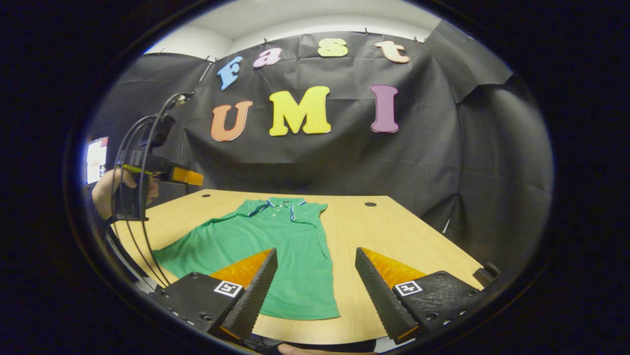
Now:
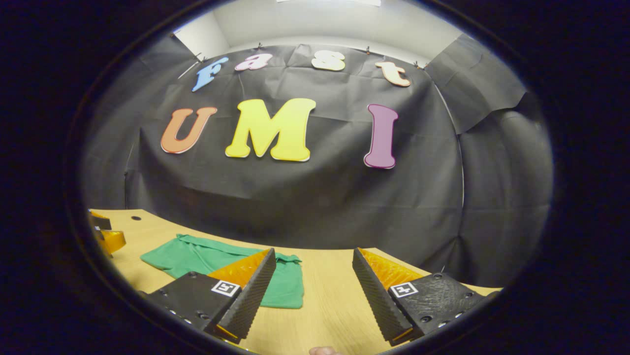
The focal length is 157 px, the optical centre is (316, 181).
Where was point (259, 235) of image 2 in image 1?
[300, 187]
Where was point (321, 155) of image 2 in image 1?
[339, 126]
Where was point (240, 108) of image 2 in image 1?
[272, 99]
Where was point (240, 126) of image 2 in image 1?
[276, 113]
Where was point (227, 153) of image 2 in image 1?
[271, 133]
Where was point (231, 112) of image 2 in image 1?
[265, 103]
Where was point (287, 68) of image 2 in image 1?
[299, 60]
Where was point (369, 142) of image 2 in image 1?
[374, 114]
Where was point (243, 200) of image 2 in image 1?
[289, 164]
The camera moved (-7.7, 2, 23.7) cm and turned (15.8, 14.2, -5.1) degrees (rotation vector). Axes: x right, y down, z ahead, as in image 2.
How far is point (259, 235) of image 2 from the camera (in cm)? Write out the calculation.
Same point in image 1: (300, 187)
Lens distortion: too large to triangulate
Depth ≈ 53.1 cm
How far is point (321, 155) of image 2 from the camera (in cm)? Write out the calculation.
Same point in image 1: (339, 126)
Lens distortion: too large to triangulate
Depth ≈ 56.2 cm
